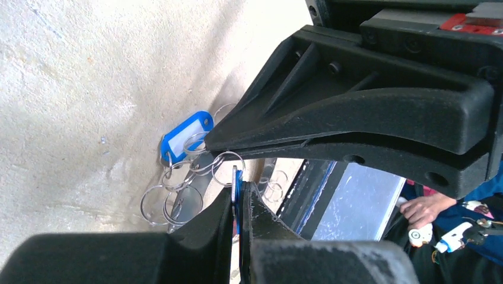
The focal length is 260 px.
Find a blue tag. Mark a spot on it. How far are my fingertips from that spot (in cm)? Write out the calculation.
Where the fingertips would meet: at (241, 186), depth ≈ 14.8 cm
Blue tag: at (198, 124), depth ≈ 19.0 cm
Ahead = object depth - fingertip depth = 19.0 - 14.8 = 4.2 cm
Right of the fingertips ≈ -3.5 cm
Down from the fingertips ≈ -3.9 cm
Total distance = √(ahead² + right² + down²) = √(4.2² + (-3.5)² + (-3.9)²) = 6.7 cm
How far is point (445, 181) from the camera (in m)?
0.09
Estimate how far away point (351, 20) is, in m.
0.13
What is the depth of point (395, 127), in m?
0.09
